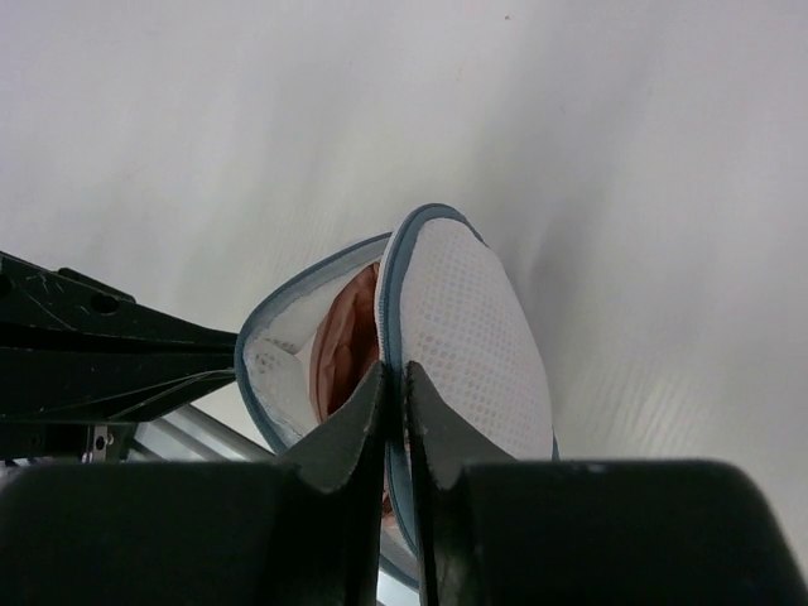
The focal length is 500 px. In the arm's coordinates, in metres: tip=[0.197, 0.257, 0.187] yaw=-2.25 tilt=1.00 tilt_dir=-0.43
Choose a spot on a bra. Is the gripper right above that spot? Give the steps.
Bra: pixel (338, 355)
Going straight down, the gripper lands at: (395, 373)
Gap right in the image: about -0.041 m
Gap up in the image: about 0.005 m
Image right, in the arm's axes = (cos(yaw), sin(yaw)) = (cos(-2.25), sin(-2.25)) = (-0.628, -0.778)
Image up, in the arm's axes = (-sin(yaw), cos(yaw)) = (0.778, -0.628)
Move = gap right * image right + gap up * image up = -0.041 * (-0.628, -0.778) + 0.005 * (0.778, -0.628) = (0.030, 0.029) m
New position = tip + move = (0.197, 0.257) + (0.030, 0.029) = (0.227, 0.286) m
Length of the move = sqrt(0.030^2 + 0.029^2) = 0.042 m
Lined up (within 0.02 m)? 0.042 >= 0.02, so no
